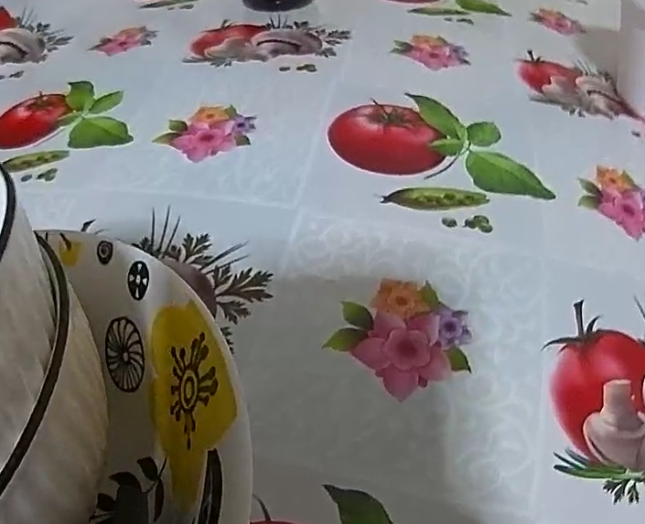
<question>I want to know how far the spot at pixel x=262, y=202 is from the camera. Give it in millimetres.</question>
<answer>approx. 283 millimetres</answer>
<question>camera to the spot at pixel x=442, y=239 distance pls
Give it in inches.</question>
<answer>approx. 10.5 inches</answer>
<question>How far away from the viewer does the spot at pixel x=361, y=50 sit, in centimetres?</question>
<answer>approx. 39.4 centimetres</answer>
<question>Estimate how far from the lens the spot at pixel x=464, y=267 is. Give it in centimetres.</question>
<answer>approx. 25.5 centimetres</answer>
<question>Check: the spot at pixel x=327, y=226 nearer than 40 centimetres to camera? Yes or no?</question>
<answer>yes</answer>
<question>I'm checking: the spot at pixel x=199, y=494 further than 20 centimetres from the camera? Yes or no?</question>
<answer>no</answer>
